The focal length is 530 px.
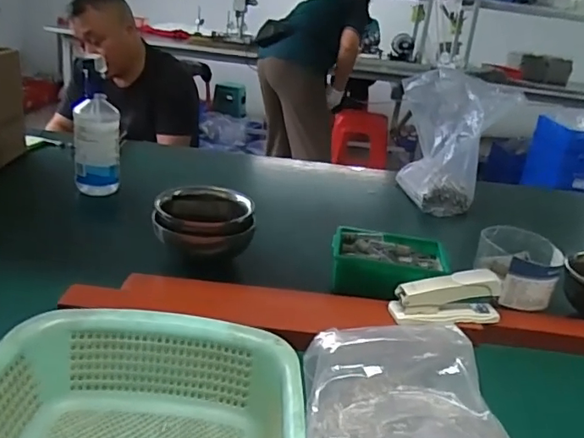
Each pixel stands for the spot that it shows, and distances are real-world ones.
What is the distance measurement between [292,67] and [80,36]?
1.045m

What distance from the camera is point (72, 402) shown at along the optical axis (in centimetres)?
42.2

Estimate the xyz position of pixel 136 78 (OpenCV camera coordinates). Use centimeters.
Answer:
(-47.2, -42.8, 161.8)

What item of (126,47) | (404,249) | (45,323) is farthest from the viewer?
(126,47)

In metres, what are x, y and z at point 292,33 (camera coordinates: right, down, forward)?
(0.002, -0.786, 2.253)

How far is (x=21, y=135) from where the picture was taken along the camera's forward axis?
0.943 metres

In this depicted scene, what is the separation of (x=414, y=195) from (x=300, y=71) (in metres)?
1.477

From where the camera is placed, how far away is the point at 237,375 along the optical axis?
1.423ft

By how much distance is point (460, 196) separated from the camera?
98.3 centimetres

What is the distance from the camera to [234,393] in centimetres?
43.6

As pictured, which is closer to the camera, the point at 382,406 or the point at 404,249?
the point at 382,406

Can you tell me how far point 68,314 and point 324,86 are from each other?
208.8 cm

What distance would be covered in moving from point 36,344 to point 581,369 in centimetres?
63.1

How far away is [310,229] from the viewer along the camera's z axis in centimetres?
107.3

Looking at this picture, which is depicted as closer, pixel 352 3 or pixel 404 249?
pixel 404 249

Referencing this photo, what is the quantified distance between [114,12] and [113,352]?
4.270 feet

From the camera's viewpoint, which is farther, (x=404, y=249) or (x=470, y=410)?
(x=404, y=249)

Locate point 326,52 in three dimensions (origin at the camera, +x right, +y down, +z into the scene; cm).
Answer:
(15.0, -72.9, 233.4)

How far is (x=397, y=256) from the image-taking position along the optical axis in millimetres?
679

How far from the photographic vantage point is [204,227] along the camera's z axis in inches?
25.99

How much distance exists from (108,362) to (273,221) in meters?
0.694

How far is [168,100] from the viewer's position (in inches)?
65.20

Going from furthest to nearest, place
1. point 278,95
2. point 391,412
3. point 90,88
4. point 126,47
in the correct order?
point 278,95 → point 126,47 → point 90,88 → point 391,412
